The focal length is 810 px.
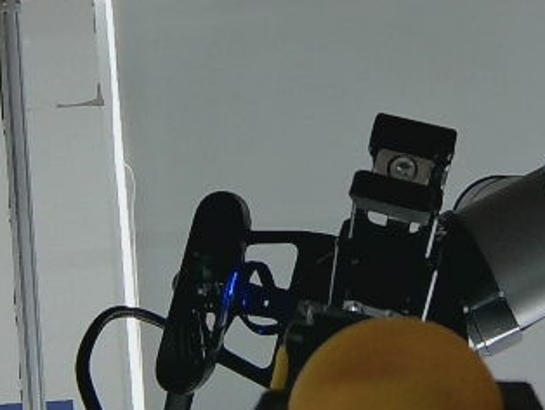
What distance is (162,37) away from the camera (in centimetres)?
261.8

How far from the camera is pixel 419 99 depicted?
97.78 inches

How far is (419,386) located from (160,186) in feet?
8.30

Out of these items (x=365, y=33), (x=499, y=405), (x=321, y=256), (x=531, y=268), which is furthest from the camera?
(x=365, y=33)

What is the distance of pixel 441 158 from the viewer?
10.55 inches

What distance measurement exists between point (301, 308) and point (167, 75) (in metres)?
2.40

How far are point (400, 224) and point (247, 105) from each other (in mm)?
2322

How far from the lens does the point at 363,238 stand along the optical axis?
0.28 metres

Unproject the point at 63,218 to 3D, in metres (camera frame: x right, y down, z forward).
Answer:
(-0.672, 0.039, 2.674)

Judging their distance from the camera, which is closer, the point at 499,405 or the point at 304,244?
the point at 499,405

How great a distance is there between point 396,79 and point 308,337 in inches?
90.60

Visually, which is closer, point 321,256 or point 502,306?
point 321,256

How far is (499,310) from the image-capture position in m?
0.43

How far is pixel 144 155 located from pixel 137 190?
114 millimetres

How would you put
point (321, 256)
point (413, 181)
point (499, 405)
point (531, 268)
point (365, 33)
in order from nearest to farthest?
point (499, 405)
point (413, 181)
point (321, 256)
point (531, 268)
point (365, 33)

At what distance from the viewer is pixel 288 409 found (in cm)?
14.7

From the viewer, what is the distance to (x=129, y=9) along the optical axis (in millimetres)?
2635

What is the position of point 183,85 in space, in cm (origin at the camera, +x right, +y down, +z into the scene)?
(-28.8, -38.4, 261.1)

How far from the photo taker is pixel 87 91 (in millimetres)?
2650

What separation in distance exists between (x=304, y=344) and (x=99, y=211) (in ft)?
8.07

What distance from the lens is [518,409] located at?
144mm

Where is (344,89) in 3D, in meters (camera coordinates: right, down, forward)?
(0.227, -0.364, 2.520)

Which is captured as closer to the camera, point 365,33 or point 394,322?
point 394,322
